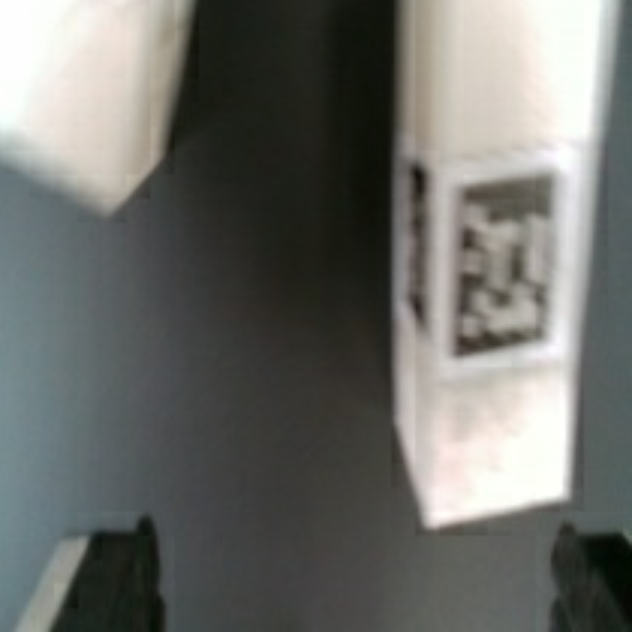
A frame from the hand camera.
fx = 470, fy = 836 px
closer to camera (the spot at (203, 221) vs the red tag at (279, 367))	No red tag in view.
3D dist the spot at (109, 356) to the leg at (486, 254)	9 cm.
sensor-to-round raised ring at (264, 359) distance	Not found.
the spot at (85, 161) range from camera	8 cm.
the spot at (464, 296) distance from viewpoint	9 cm.
